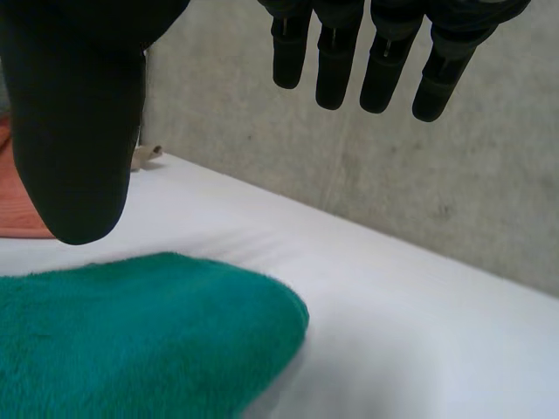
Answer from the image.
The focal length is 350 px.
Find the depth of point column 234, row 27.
approximately 0.736 m
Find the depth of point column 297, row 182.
approximately 0.713 m
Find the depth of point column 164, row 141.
approximately 0.907 m
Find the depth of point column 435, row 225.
approximately 0.582 m
